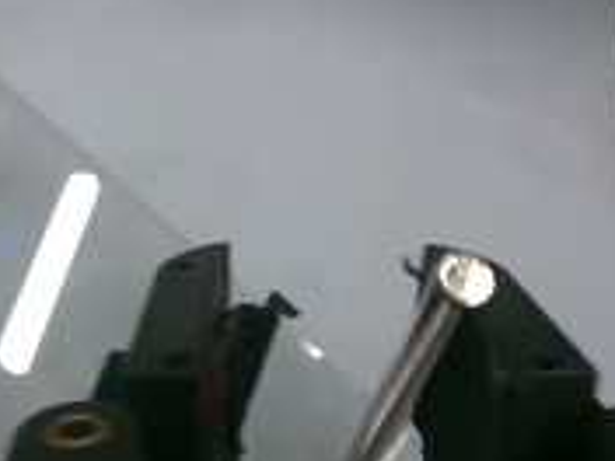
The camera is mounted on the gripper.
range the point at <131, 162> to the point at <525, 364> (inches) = 5.3
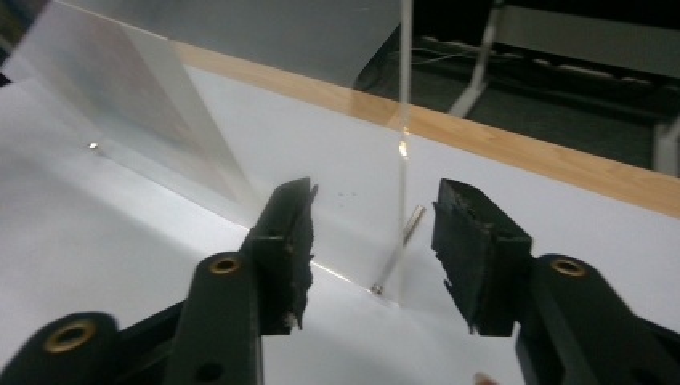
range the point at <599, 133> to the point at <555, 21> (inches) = 20.0
